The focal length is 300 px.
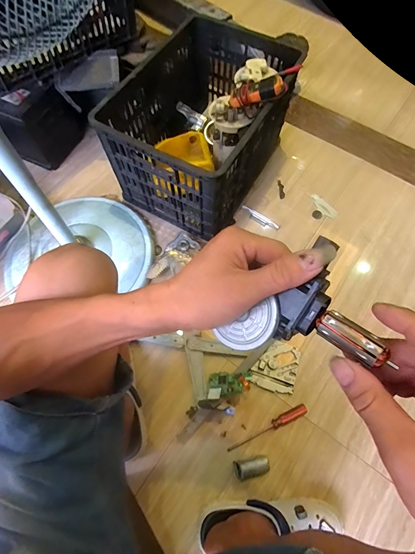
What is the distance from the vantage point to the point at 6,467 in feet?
0.959

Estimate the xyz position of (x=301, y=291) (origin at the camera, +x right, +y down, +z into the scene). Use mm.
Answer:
(69, 11, 218)

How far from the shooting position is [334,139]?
983 millimetres

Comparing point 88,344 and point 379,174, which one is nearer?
point 88,344

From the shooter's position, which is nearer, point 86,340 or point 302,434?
point 86,340

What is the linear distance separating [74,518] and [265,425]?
0.428 metres

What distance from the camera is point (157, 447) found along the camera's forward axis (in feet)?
2.080

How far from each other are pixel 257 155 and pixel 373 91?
62.9 cm

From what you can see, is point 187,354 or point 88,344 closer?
point 88,344

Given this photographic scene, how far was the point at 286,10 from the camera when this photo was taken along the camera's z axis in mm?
1186

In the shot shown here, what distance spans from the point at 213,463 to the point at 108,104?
806 mm

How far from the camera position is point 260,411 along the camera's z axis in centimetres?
66.2

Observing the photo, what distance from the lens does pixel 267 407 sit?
26.11 inches

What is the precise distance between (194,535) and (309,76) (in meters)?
1.381

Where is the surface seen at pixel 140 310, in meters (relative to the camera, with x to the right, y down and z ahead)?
(-0.053, 0.027, 0.236)

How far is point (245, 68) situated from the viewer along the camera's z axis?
0.727 metres

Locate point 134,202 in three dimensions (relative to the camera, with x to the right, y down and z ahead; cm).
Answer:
(-21.4, -21.8, 86.0)

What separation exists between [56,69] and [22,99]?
4.51 inches

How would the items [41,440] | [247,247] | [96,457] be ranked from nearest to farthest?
[247,247] → [41,440] → [96,457]

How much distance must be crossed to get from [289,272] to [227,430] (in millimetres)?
557

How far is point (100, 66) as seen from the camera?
75.5 centimetres

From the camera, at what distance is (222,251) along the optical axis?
0.744ft

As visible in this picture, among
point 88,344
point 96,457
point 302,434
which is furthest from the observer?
point 302,434
